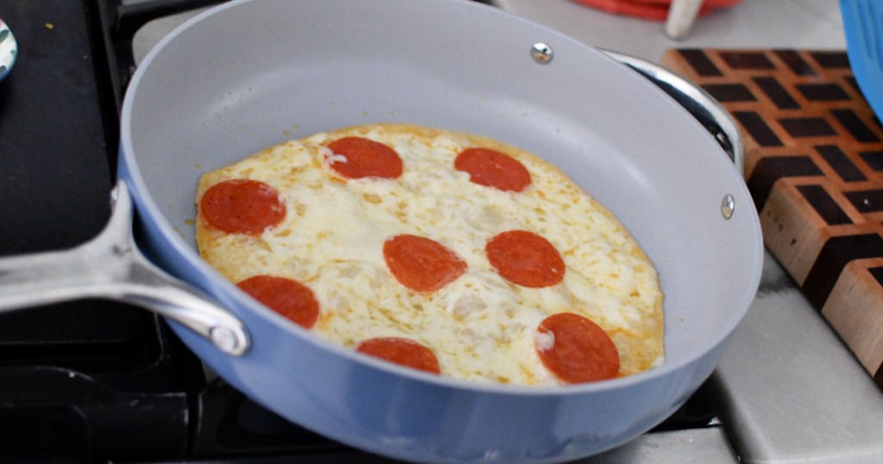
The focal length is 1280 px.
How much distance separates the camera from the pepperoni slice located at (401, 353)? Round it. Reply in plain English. 57 cm or so.
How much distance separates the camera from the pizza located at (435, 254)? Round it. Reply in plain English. 63 cm or so.
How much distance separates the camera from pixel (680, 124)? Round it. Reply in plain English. 69 cm or so.
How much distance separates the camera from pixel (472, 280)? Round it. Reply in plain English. 63 cm or so.
